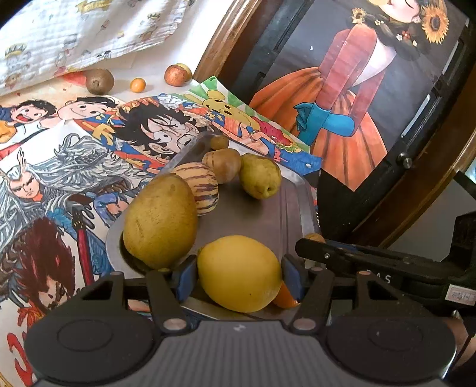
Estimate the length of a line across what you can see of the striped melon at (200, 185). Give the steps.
Physical size: about 4.7 cm
Edges: (187, 163), (214, 208)
Apparent size = sqrt((214 - 187)^2 + (208 - 163)^2) = 52 px
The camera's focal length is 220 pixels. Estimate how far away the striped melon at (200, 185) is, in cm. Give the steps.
Distance = focal length * physical size / apparent size = 220 * 4.7 / 52 = 19.9 cm
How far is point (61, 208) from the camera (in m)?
0.134
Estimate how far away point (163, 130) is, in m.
0.306
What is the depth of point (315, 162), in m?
0.422
